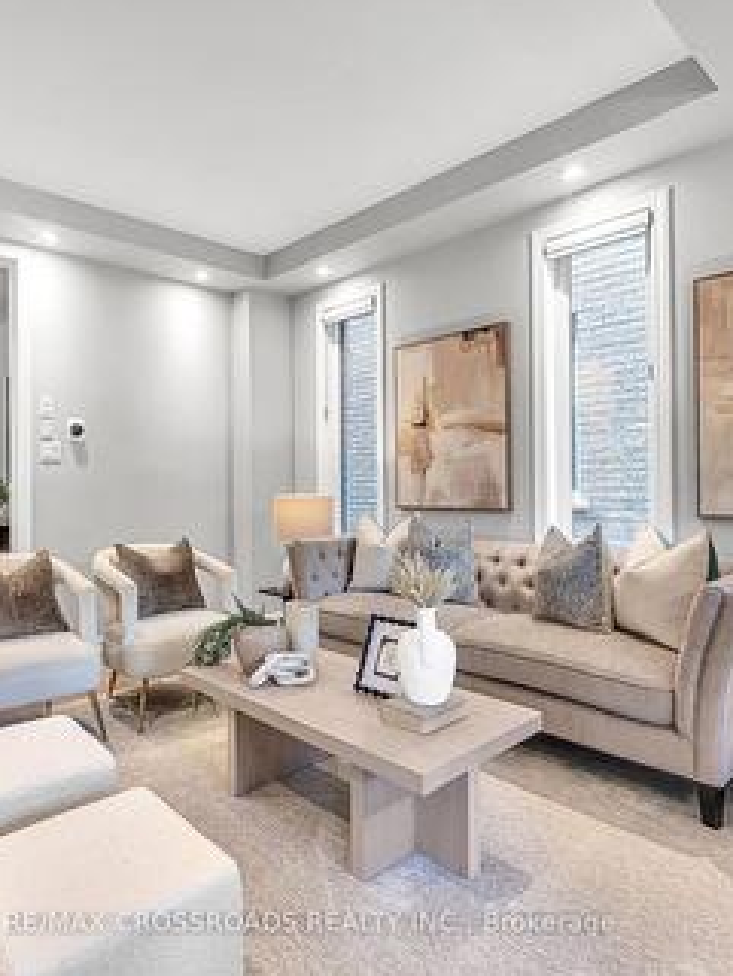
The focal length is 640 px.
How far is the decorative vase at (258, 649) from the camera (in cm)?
242.2
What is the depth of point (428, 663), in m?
1.977
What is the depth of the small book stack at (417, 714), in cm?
196.5
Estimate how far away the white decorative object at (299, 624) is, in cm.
248.8
